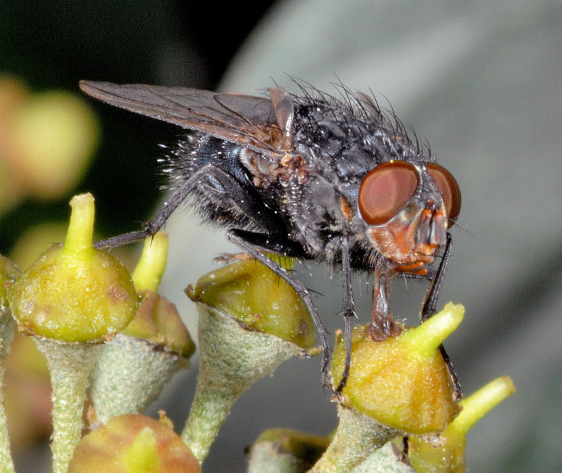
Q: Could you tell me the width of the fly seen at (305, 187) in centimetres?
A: ~0.5cm.
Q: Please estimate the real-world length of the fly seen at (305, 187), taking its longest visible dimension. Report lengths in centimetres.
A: ~1.1cm.
